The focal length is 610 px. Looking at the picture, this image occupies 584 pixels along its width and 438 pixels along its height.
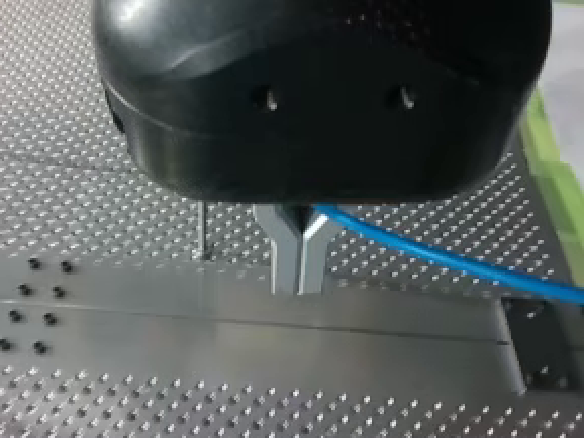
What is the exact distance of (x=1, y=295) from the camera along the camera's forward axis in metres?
0.54

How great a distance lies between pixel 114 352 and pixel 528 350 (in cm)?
37.0

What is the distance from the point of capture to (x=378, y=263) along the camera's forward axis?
62.7 centimetres

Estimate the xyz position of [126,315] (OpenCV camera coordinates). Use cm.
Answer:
(-15.1, 8.8, 54.7)

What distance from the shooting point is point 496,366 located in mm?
557

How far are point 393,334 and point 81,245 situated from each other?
0.31 m

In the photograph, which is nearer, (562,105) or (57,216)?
(57,216)

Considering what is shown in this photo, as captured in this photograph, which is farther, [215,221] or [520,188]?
[520,188]

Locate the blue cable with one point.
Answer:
(467, 265)

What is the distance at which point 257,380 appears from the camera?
0.52 metres

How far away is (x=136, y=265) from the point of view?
1.930 ft

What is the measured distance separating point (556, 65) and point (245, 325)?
64.6 cm

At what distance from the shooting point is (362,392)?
0.52 m

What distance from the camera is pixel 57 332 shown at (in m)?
0.53

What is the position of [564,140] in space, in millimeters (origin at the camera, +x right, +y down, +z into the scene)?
(341, -98, 803)

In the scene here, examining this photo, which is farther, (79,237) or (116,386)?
(79,237)

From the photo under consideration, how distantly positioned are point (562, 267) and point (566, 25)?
0.53m

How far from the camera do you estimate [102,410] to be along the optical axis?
0.48m
